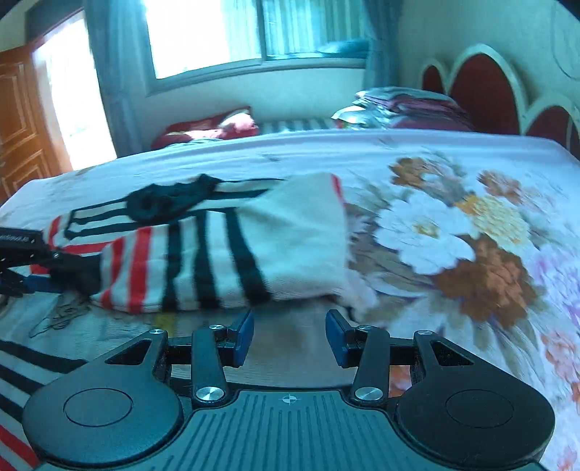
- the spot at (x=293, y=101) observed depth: 66.5 in
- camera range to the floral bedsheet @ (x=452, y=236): 10.3 in
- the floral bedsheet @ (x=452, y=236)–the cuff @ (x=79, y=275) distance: 16.3 in
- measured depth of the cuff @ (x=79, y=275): 9.0 in
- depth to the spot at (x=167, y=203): 13.6 in
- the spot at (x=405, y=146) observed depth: 18.2 in
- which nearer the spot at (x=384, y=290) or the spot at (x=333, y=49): the spot at (x=384, y=290)
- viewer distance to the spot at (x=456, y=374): 2.2 in
